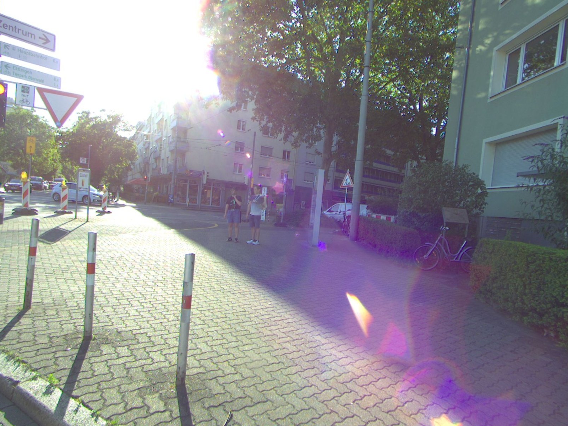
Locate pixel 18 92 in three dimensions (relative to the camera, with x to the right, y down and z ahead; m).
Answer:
(-5.14, -2.24, 6.84)

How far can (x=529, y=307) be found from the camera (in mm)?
4612

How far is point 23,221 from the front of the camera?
36.9ft

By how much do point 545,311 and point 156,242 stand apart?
8558 mm

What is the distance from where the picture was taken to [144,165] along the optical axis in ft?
229

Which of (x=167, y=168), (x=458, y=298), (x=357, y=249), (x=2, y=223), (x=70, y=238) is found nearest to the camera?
(x=458, y=298)

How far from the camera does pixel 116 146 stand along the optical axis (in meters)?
40.7

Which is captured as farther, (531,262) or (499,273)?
(499,273)

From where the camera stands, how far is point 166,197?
43.2 metres

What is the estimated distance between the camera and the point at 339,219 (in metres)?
25.5

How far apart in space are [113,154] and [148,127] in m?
26.6

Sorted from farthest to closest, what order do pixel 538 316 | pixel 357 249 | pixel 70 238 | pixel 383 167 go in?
pixel 383 167, pixel 357 249, pixel 70 238, pixel 538 316

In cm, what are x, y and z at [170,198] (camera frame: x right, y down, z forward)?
(-1291, -157, 4010)

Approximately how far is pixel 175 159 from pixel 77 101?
34113 mm

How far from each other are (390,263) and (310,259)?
230 cm

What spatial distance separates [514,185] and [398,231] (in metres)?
4.53

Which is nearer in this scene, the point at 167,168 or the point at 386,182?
the point at 167,168

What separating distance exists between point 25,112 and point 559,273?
8372 cm

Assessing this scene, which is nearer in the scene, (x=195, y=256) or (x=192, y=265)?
(x=192, y=265)

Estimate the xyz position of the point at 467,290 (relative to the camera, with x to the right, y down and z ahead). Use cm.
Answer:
(356, 146, 678)

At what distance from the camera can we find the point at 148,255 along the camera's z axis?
7.54m

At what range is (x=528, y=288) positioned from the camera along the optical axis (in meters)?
4.61

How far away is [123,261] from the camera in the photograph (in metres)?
6.67
